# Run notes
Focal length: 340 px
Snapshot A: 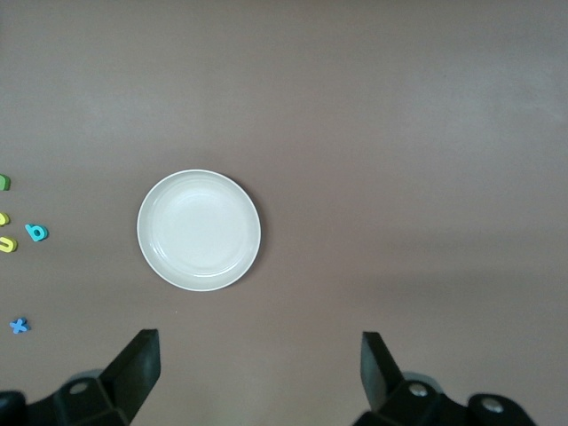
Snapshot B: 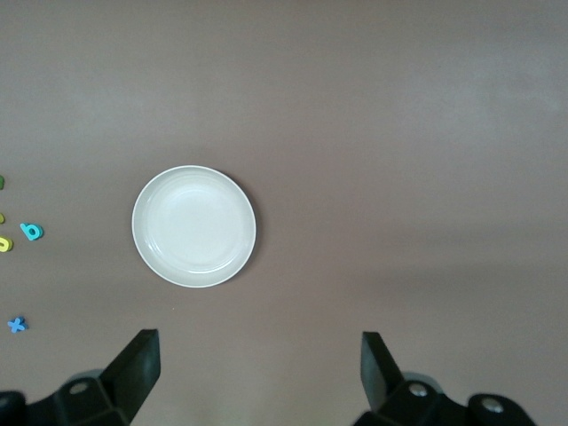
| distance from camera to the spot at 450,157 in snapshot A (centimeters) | 54.5 |
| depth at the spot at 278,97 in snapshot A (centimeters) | 53.6 |
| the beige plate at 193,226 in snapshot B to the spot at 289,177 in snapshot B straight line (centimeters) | 17.8 |
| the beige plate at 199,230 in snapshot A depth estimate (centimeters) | 56.5 |
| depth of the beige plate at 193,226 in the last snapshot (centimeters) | 56.3 |
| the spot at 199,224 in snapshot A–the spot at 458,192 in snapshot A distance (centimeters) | 42.5 |
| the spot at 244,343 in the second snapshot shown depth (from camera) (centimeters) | 60.4 |
